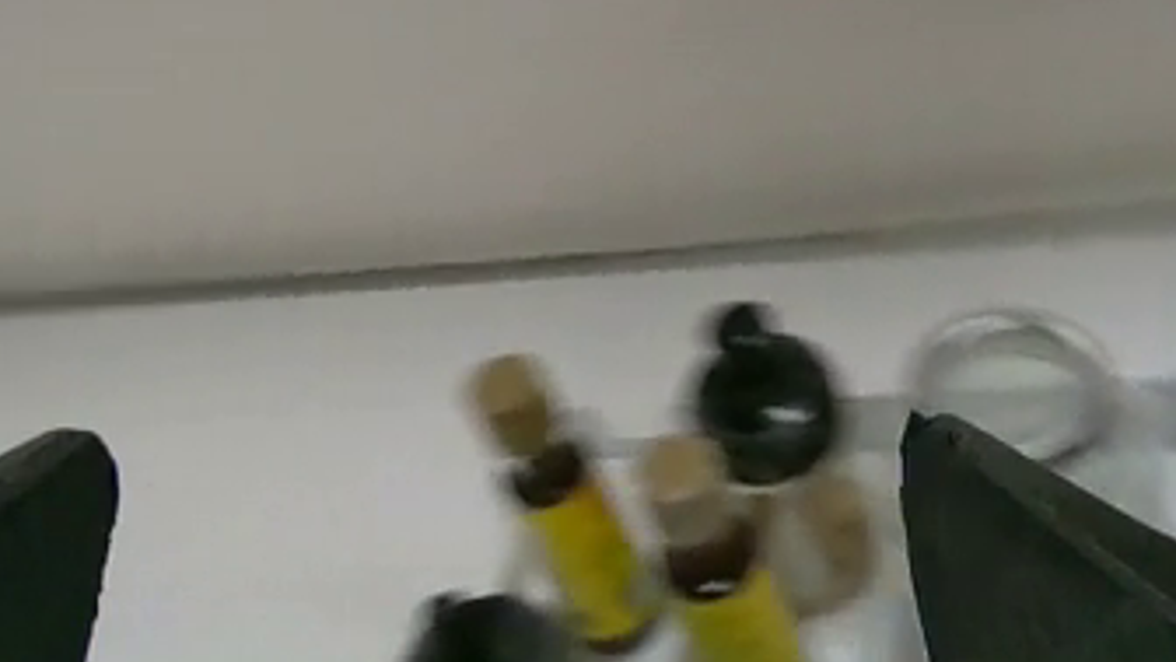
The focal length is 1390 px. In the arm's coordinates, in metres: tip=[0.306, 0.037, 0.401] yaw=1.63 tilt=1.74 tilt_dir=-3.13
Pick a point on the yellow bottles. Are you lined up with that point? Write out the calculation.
Yellow bottles: at (740, 649)
Spot straight below the gripper: below the picture
Gap right in the picture ≈ -0.020 m
Gap up in the picture ≈ 0.183 m
Picture right, in the arm's axes = (cos(yaw), sin(yaw)) = (cos(1.63), sin(1.63)) = (-0.059, 0.998)
Picture up, in the arm's axes = (-sin(yaw), cos(yaw)) = (-0.998, -0.059)
Move = gap right * picture right + gap up * picture up = -0.020 * (-0.059, 0.998) + 0.183 * (-0.998, -0.059) = (-0.181, -0.031) m
Target = tip + move = (0.306, 0.037) + (-0.181, -0.031) = (0.125, 0.006) m
Length of the move = sqrt((-0.181)^2 + (-0.031)^2) = 0.184 m
Lined up (within 0.02 m)? 0.184 >= 0.02, so no
